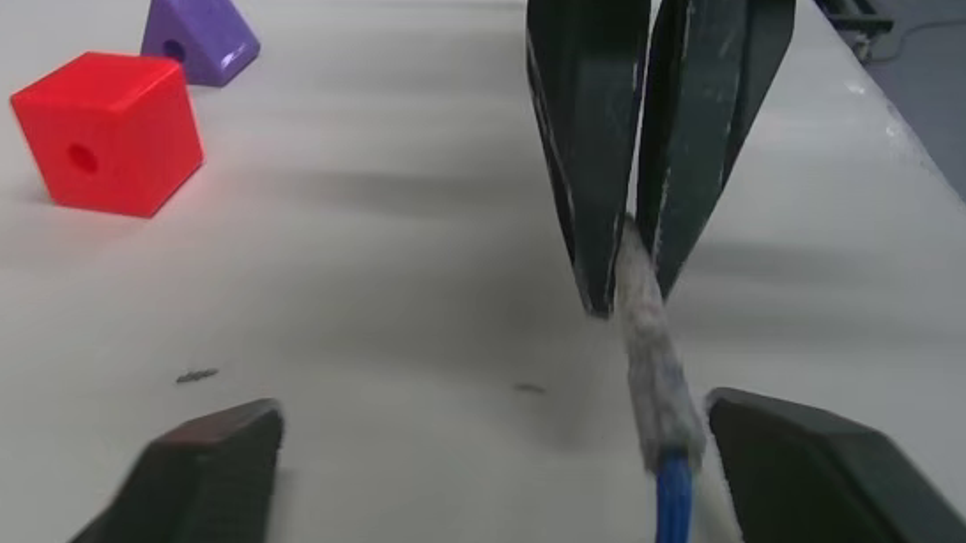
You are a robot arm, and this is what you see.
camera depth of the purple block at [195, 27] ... 21.6 centimetres
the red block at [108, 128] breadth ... 3.9 centimetres
